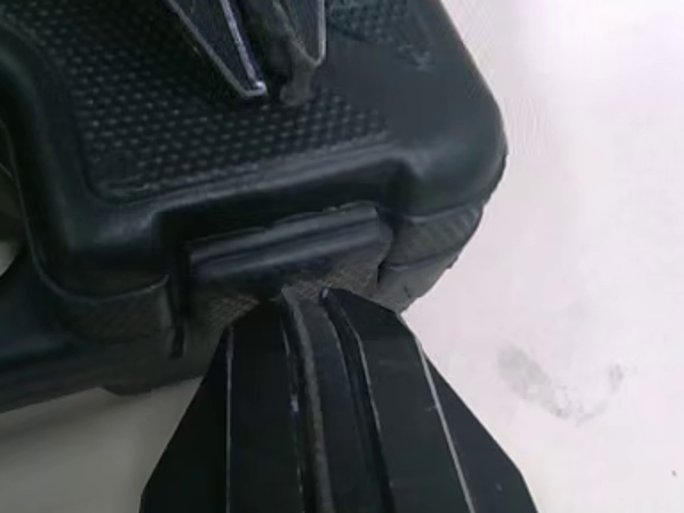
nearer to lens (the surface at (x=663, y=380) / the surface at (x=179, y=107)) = the surface at (x=179, y=107)
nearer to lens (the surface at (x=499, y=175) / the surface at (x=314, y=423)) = the surface at (x=314, y=423)
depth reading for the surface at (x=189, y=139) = 8 centimeters
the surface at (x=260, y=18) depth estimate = 8 centimeters
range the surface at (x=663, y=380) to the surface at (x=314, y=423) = 9 centimeters
